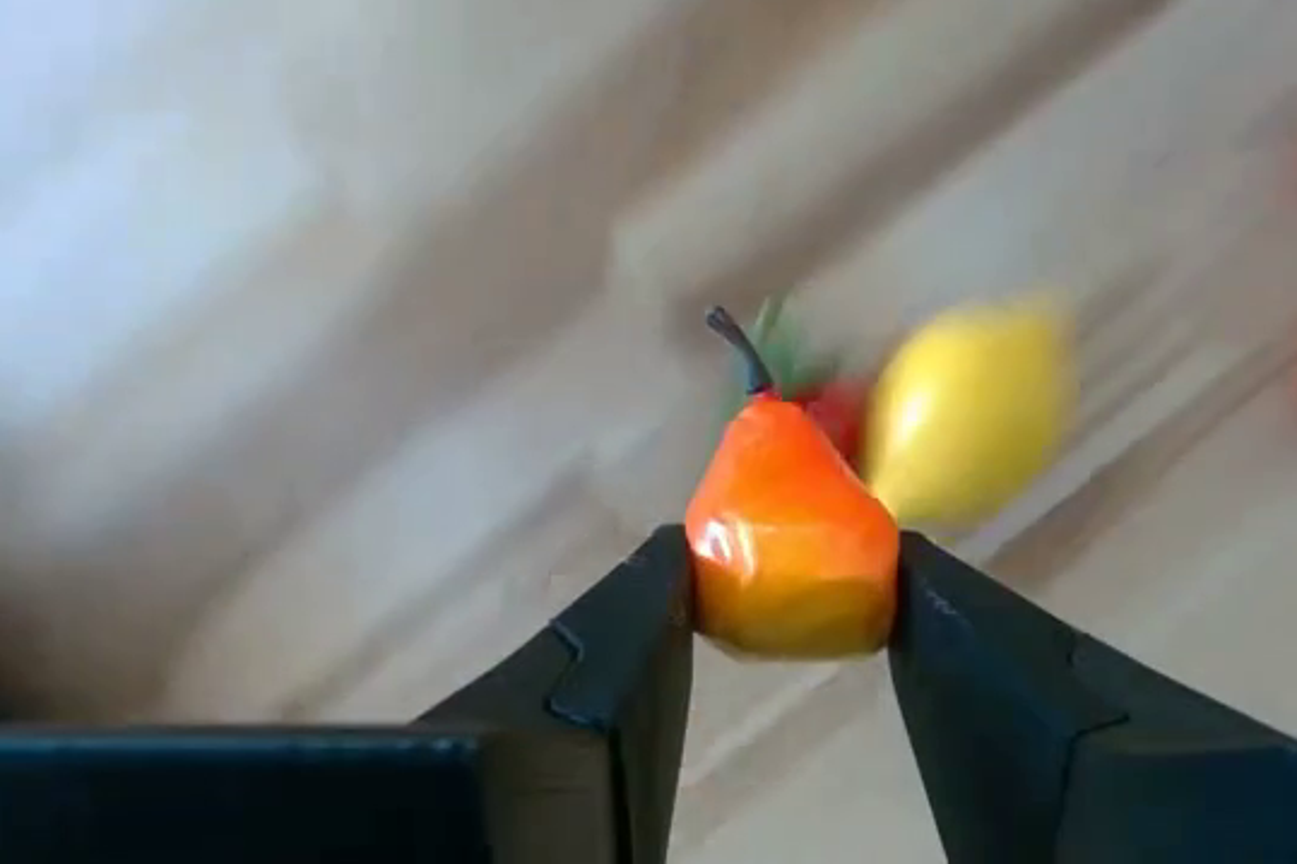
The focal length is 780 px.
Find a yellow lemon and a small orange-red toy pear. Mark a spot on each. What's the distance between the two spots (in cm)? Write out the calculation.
Yellow lemon: pixel (970, 410), depth ~ 17.2 cm
Small orange-red toy pear: pixel (788, 540), depth ~ 9.3 cm
Difference across the image ~ 5.2 cm
Depth difference = 17.2 - 9.3 = 7.9 cm
Total distance = sqrt(difference across the image**2 + depth difference**2) = sqrt(5.2**2 + 7.9**2) = 9.5 cm
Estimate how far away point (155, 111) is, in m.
0.21
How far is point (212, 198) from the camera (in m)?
0.21
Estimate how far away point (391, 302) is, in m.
0.21
